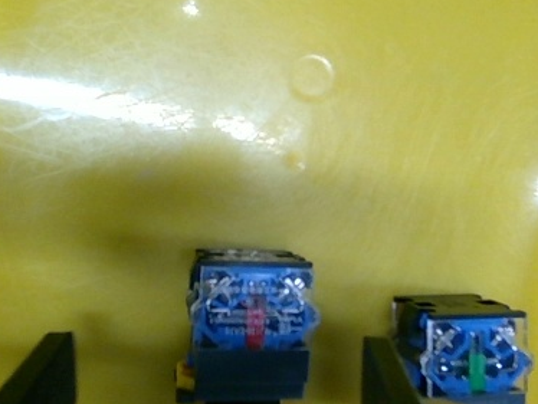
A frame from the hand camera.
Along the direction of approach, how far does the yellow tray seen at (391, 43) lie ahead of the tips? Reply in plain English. About 4.0 cm.
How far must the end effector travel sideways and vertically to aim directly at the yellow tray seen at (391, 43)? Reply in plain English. About 5.7 cm to the right and 9.4 cm up.
